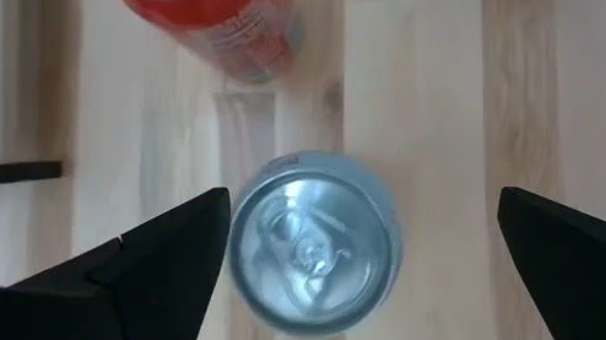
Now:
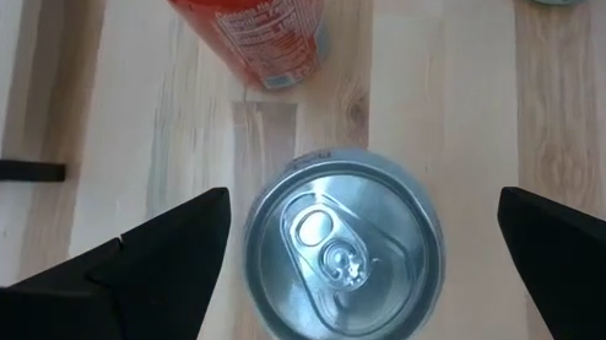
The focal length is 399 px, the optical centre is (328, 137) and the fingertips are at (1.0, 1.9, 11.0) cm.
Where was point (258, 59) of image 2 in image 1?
[233, 60]
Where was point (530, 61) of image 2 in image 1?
[496, 41]
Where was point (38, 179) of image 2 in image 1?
[36, 178]
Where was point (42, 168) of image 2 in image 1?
[38, 167]
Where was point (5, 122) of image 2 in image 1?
out of view
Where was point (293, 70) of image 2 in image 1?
[268, 64]
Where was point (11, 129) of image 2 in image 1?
[5, 135]
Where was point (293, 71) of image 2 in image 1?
[268, 65]
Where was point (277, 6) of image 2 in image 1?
[245, 18]
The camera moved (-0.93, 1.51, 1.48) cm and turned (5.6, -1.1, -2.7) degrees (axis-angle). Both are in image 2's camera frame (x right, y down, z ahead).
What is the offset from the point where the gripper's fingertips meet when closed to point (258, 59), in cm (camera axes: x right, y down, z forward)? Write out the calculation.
Match in image 1: (233, 60)
Lens distortion: small
Without the rotation = (233, 60) rotated by (-5.6, 1.1, 2.7) degrees = (245, 96)
Shift in y = 96 - 59 = 37 px
Pixels from centre = 96 - 137 = -41 px
Depth = (focal length * move down - pixels from centre * move ahead) / shift = (399 * 1.51 - (-41) * 1.48) / 37 = (602.49 - (-60.68)) / 37 = 663.17 / 37 = 17.9 cm
Right of the camera = (x - centre x) * depth / focal length = (258 - 328) * 17.9 / 399 = -3.1 cm
Down from the camera = (y - centre y) * depth / focal length = (59 - 137) * 17.9 / 399 = -3.5 cm
From the fingertips = (right, down, depth) - fingertips = (-3.1, -3.5, 17.9) - (1.0, 1.9, 11.0) = (-4.1, -5.4, 6.9) cm
Would the fingertips close on that exact spot? no
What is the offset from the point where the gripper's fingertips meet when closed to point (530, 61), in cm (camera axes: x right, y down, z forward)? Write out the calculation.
Match in image 1: (496, 41)
Lens distortion: small
Without the rotation = (496, 41) rotated by (-5.6, 1.1, 2.7) degrees = (505, 89)
Shift in y = 89 - 61 = 28 px
Pixels from centre = 89 - 137 = -48 px
Depth = (focal length * move down - pixels from centre * move ahead) / shift = (399 * 1.51 - (-48) * 1.48) / 28 = (602.49 - (-71.04)) / 28 = 673.53 / 28 = 24.1 cm
Right of the camera = (x - centre x) * depth / focal length = (530 - 328) * 24.1 / 399 = 12.2 cm
Down from the camera = (y - centre y) * depth / focal length = (61 - 137) * 24.1 / 399 = -4.6 cm
From the fingertips = (right, down, depth) - fingertips = (12.2, -4.6, 24.1) - (1.0, 1.9, 11.0) = (11.2, -6.5, 13.1) cm
Would the fingertips close on that exact spot? no
